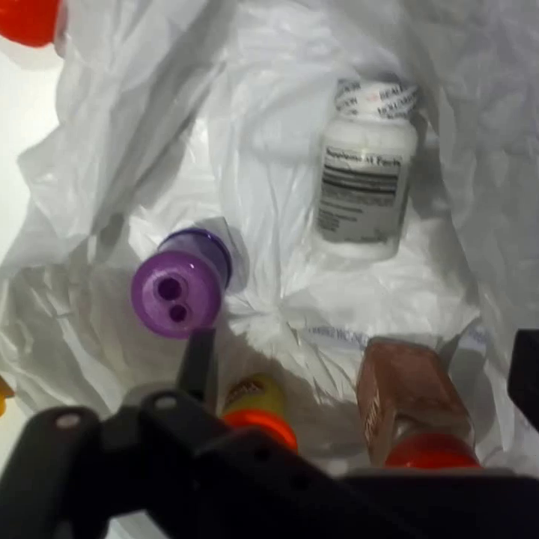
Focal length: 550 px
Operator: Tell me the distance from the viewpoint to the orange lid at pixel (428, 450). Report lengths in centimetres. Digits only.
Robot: 24.2
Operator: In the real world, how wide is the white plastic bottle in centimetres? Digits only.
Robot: 4.1
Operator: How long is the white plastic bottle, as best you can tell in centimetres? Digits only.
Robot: 8.3
